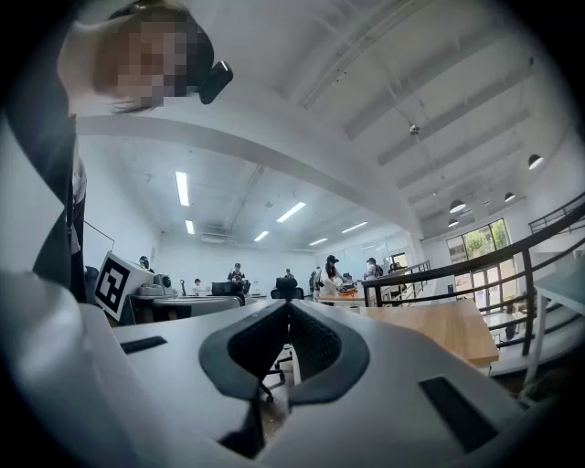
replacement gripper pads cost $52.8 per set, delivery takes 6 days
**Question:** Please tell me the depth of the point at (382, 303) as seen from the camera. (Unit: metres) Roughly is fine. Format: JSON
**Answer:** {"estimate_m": 1.2}

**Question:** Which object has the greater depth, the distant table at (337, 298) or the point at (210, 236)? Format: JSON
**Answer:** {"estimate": "point at (210, 236)"}

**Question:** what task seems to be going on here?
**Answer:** it's not clear, but the gripper isn't holding anything obvious and someone is leaning in close, so it may be getting set up.

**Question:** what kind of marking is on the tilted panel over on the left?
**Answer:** it has a blocky black and white square pattern, like a fiducial marker.

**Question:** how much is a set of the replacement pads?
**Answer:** $52.8 per set

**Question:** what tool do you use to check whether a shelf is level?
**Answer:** a spirit level

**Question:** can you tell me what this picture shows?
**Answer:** it's a fisheye view of a bright white room with desks, chairs and several people, with a dark-tipped gripper in front and someone with a blurred face leaning in at the top left.

